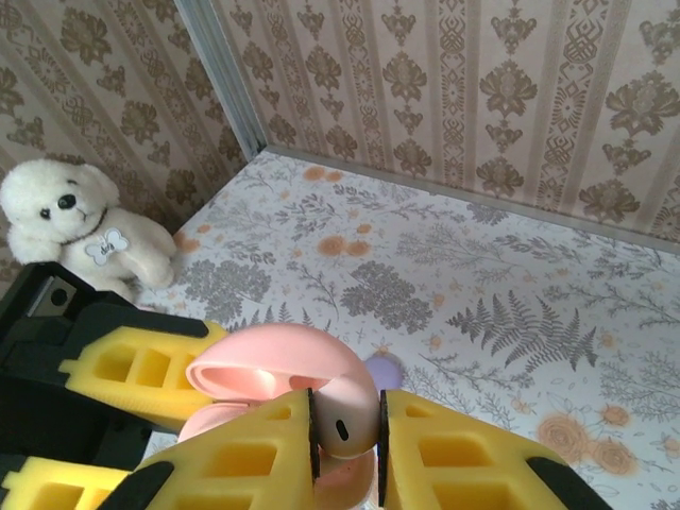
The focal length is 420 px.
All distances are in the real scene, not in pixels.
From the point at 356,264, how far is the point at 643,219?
0.372 m

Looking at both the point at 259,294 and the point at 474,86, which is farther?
the point at 259,294

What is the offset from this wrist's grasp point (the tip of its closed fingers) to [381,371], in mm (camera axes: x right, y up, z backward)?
(41, -91, -356)

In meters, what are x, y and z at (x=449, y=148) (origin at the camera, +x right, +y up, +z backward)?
(0.159, 0.158, -0.615)

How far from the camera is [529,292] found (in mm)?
495

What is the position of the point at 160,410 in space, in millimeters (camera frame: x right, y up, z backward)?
(-50, -43, -114)

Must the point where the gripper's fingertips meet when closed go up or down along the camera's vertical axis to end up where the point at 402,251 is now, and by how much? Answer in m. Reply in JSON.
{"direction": "up", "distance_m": 0.040}

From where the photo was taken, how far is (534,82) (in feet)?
1.567

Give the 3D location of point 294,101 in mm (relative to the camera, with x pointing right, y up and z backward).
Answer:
(-86, 272, -736)

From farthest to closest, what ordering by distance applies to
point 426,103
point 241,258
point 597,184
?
point 241,258
point 426,103
point 597,184

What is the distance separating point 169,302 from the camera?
0.607 metres

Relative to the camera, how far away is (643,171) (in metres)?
0.480

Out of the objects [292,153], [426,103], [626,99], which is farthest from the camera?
[292,153]

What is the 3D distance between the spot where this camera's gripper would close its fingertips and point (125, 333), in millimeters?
70

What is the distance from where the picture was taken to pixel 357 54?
589 millimetres

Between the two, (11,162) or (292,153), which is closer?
(11,162)

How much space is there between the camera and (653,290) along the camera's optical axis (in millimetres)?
464

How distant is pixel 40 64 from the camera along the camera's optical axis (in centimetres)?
54.0

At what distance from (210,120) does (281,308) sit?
1.403ft

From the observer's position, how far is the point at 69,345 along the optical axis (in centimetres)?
11.6

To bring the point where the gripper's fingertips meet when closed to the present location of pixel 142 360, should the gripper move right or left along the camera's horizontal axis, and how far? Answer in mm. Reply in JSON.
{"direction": "left", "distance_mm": 57}

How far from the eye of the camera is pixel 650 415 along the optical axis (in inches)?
15.16

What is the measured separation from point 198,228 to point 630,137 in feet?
2.050

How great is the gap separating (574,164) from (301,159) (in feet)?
1.486

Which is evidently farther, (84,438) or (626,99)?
(626,99)

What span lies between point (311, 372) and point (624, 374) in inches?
17.43

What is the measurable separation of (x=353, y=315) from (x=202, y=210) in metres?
0.368
